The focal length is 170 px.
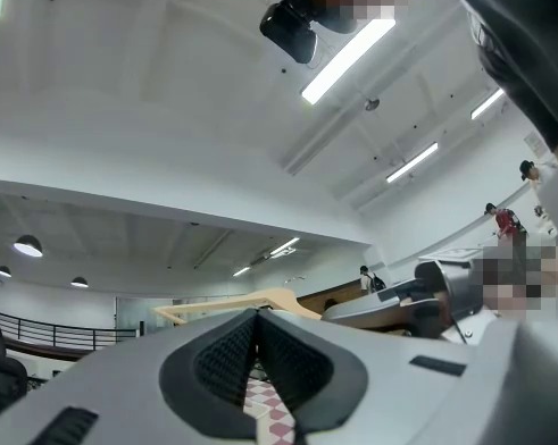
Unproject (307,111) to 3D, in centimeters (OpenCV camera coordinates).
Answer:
(46.8, -165.6, 235.7)

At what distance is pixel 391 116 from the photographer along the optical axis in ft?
8.07

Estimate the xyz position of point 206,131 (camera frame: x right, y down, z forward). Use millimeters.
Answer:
(-987, -1313, 2118)

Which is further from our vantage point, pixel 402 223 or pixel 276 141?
pixel 402 223

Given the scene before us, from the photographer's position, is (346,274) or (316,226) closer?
(316,226)

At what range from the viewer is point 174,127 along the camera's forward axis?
176.2cm

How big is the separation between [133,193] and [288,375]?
64.68 inches

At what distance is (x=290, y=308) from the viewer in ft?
0.74

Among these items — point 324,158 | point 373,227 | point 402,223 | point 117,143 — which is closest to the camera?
point 117,143

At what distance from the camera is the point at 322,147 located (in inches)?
107.38

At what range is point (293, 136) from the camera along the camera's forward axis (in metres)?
2.69

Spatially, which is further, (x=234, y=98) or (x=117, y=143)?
(x=234, y=98)

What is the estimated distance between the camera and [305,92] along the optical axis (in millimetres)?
1397

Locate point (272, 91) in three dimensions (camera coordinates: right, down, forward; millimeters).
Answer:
(-35, -1741, 1975)

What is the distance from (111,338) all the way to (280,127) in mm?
6422

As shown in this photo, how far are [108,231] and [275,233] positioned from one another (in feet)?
12.44

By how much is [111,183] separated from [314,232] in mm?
2607

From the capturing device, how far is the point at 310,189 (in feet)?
11.01

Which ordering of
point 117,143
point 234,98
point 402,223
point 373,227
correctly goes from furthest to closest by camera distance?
point 373,227 > point 402,223 > point 234,98 > point 117,143

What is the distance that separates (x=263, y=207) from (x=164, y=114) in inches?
71.96

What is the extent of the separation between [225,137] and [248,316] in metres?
2.77

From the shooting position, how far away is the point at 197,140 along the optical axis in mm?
1942

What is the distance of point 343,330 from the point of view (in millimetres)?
75
